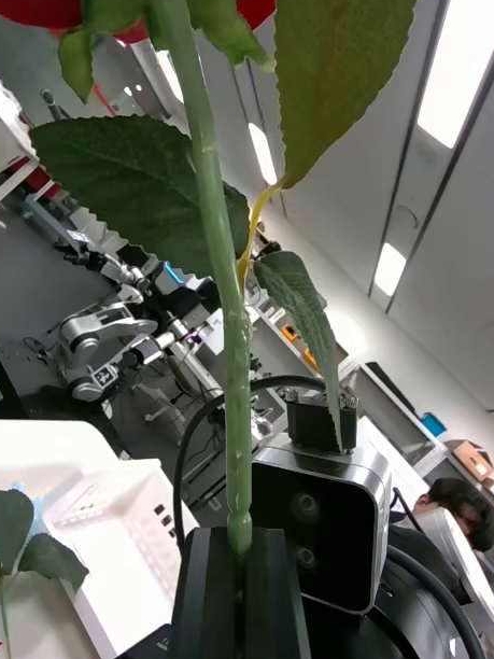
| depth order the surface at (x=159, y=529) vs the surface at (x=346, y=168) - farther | The surface at (x=346, y=168) |
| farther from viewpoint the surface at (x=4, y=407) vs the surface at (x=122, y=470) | The surface at (x=4, y=407) |
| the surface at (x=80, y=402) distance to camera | 2.39m |
